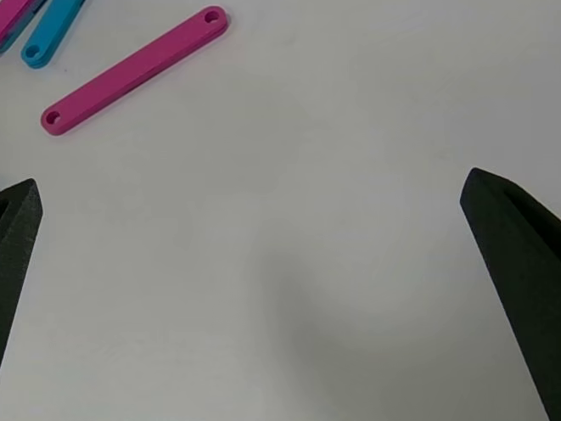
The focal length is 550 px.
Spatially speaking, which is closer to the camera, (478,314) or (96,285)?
(478,314)

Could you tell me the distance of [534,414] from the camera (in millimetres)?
239

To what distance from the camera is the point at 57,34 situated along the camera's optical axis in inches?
13.31

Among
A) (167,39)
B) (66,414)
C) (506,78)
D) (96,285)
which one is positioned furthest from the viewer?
(167,39)

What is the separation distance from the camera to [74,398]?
10.11 inches

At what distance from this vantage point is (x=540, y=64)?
30.3cm

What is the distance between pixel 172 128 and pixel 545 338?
0.806 feet

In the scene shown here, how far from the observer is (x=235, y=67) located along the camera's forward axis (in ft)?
1.055

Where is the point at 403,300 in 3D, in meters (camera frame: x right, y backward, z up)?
(0.055, -0.262, -0.041)

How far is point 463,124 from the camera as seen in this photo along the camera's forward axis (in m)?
0.294

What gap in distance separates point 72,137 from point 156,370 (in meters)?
0.147

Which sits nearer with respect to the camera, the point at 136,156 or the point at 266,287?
the point at 266,287

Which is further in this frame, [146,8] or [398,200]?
[146,8]

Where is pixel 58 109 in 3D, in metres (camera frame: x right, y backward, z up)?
(-0.132, -0.314, 0.060)

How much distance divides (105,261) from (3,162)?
0.098m

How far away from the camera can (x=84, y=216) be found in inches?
11.59

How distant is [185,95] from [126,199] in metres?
0.071

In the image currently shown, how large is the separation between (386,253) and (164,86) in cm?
16.0

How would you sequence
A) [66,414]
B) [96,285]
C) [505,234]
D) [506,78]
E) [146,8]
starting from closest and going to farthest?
[505,234] → [66,414] → [96,285] → [506,78] → [146,8]

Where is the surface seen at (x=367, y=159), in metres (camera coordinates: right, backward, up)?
(0.043, -0.291, 0.026)

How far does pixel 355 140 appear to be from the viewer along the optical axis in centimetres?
29.6

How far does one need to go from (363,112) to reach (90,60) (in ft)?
0.564

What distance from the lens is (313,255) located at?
27.4 centimetres
